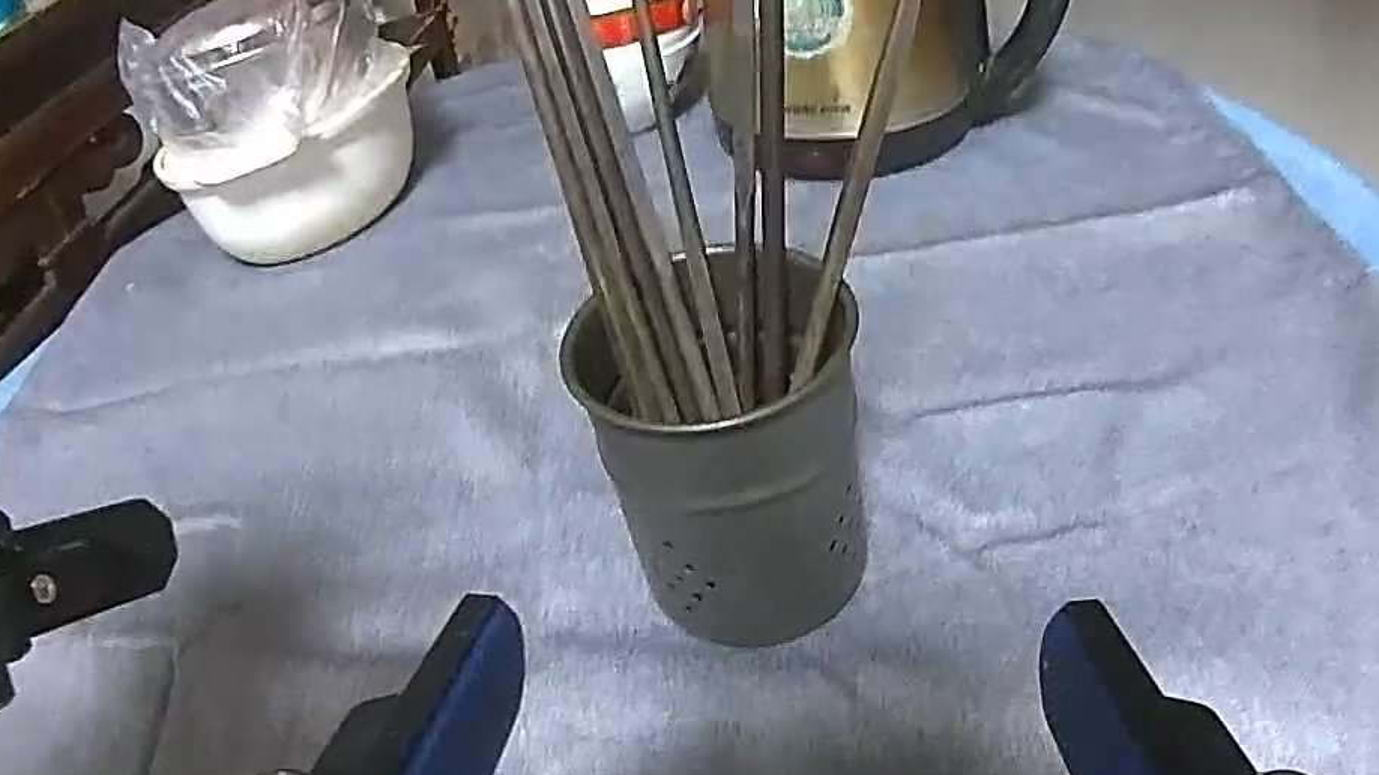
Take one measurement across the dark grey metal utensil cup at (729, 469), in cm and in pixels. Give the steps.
Physical span ≈ 6.7 cm
Edges: (610, 477), (857, 462)
Span in pixels = sqrt((857 - 610)^2 + (477 - 462)^2) = 247 px
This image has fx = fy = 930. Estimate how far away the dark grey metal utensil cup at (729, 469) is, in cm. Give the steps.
Distance = focal length * physical span / span in pixels = 930 * 6.7 / 247 = 25.2 cm
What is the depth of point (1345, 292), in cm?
35.6
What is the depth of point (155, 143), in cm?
63.5
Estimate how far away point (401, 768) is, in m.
0.081
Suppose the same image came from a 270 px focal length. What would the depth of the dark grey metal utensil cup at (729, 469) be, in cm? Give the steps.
Distance = focal length * physical span / span in pixels = 270 * 6.7 / 247 = 7.3 cm
